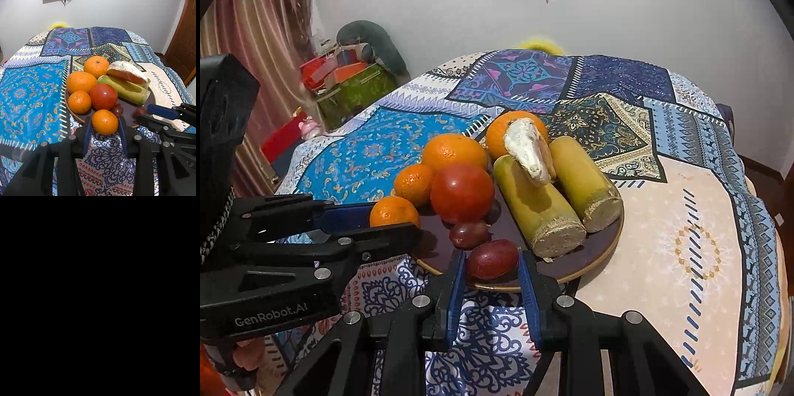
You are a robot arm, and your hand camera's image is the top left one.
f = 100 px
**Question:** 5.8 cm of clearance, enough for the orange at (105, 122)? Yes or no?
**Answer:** yes

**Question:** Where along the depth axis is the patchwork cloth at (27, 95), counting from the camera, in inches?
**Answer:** I'd say 6.5 in.

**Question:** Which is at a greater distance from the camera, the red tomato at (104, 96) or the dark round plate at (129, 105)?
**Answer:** I'd go with the dark round plate.

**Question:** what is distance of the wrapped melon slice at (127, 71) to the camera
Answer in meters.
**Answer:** The camera is 0.154 m from the wrapped melon slice at (127, 71).

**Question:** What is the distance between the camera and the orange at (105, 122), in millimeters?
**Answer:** I'd estimate 106 mm.

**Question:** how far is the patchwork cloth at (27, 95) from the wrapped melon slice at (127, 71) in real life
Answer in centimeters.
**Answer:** Close to 21.8 cm.

